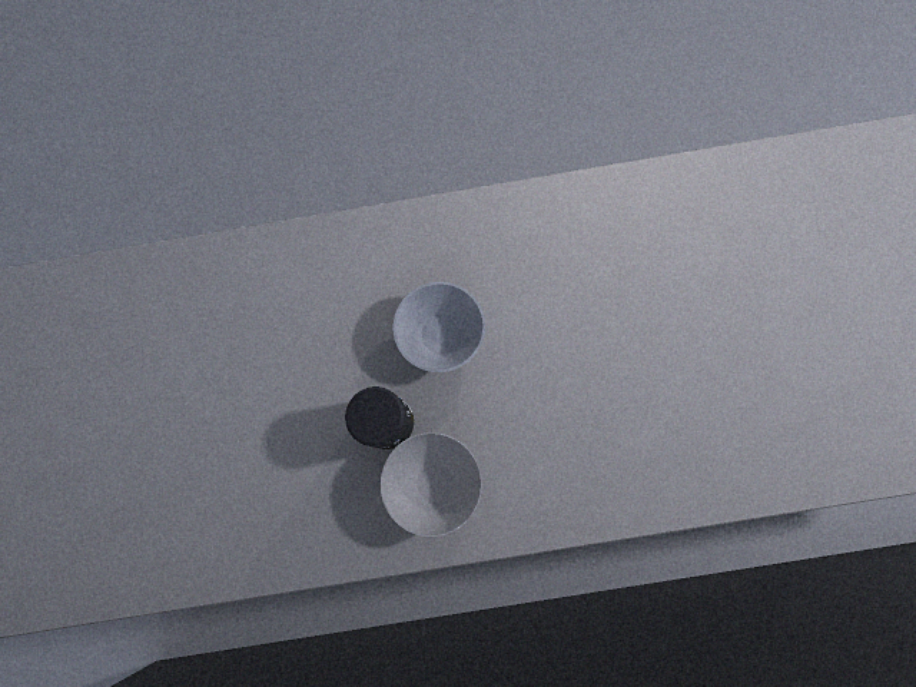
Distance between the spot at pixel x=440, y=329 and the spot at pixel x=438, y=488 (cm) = 22.0
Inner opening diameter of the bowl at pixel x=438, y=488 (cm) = 12.6
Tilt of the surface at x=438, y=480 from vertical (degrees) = 90
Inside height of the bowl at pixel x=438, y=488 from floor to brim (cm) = 6.1
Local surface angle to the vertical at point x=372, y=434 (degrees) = 89
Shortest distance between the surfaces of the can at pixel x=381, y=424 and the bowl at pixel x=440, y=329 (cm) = 4.6
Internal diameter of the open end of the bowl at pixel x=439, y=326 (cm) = 11.7
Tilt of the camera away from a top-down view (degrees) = 11
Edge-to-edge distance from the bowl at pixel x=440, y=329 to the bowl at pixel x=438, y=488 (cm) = 8.1
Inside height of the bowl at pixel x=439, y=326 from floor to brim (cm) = 5.1
